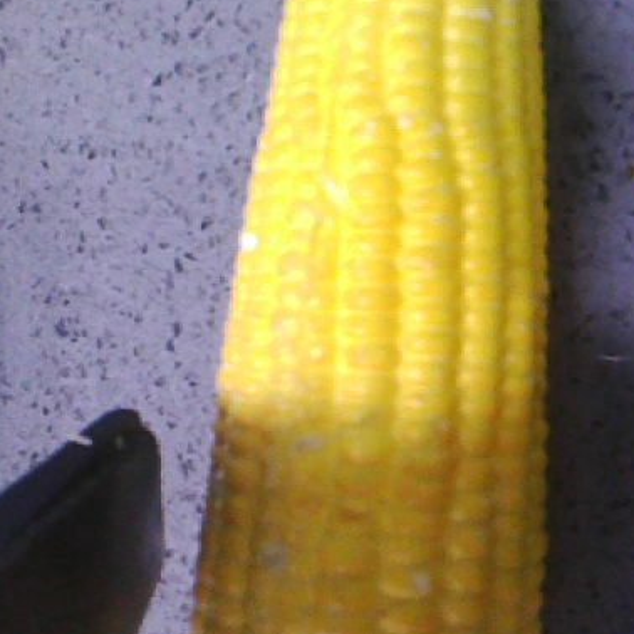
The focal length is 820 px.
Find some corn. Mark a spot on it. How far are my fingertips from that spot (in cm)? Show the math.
Where the fingertips would meet: pixel (431, 464), depth ≈ 11.7 cm
Corn: pixel (373, 529), depth ≈ 10.4 cm
Ahead = object depth - fingertip depth = 10.4 - 11.7 = -1.3 cm
Right of the fingertips ≈ -0.8 cm
Down from the fingertips ≈ 0.5 cm
Straight-line distance = sqrt(ahead^2 + right^2 + down^2) = sqrt((-1.3)^2 + (-0.8)^2 + 0.5^2) = 1.6 cm
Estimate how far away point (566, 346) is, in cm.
14.5
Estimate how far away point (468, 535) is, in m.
0.107
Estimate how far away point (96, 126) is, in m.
0.186
